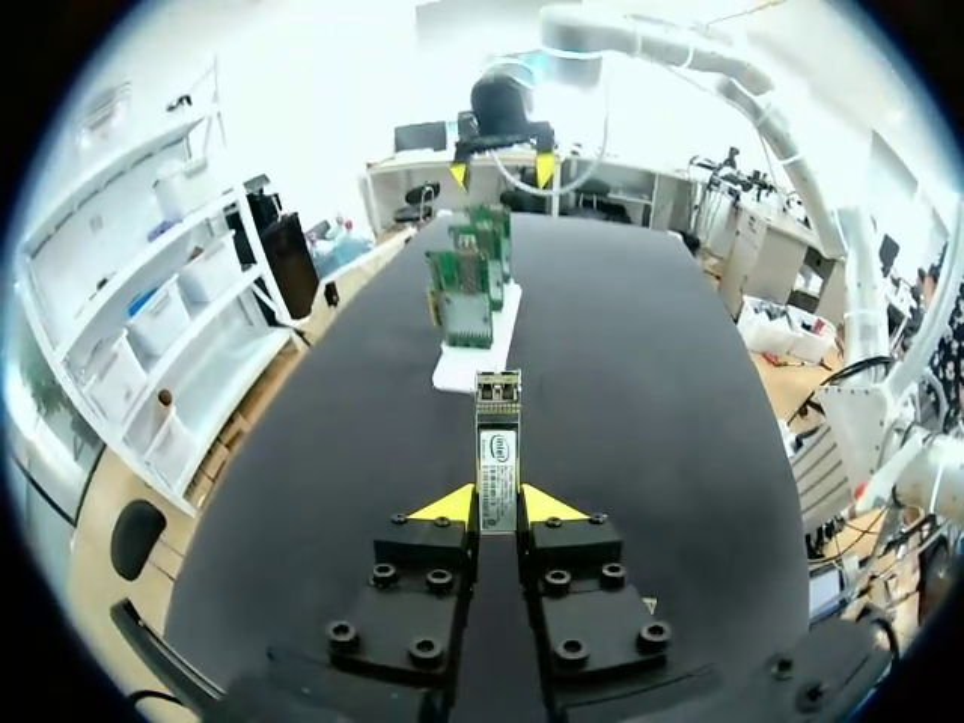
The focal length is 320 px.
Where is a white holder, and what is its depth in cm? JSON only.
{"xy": [457, 368], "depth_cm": 38.2}
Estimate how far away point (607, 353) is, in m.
0.403
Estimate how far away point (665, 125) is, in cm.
196.4
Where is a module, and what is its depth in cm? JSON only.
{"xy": [460, 302], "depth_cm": 31.8}
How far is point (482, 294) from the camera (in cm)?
31.1
